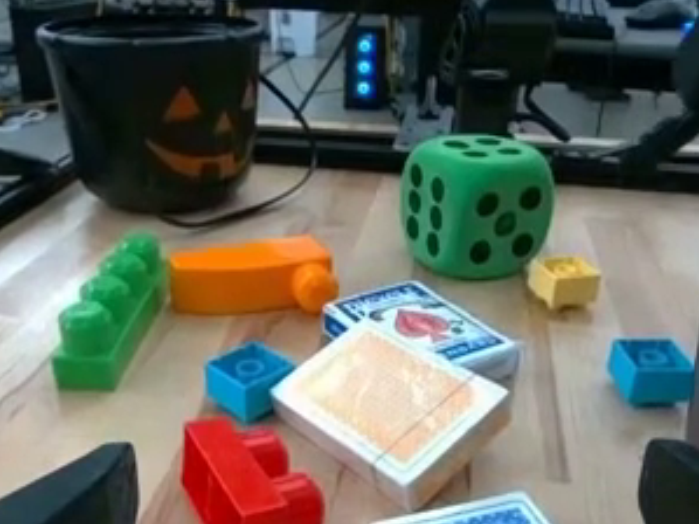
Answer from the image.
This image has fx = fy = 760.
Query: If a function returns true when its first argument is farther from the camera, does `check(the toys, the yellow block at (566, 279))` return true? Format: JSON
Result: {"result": "no"}
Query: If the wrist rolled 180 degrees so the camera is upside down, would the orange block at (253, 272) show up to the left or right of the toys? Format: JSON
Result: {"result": "right"}
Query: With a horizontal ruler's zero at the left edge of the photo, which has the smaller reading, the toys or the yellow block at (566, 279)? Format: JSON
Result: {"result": "the toys"}
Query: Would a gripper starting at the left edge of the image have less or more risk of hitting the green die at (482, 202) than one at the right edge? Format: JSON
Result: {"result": "less"}
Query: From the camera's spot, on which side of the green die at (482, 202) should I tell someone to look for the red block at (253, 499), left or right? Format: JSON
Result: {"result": "left"}
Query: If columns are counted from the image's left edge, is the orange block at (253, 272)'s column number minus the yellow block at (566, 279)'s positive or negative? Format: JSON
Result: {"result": "negative"}
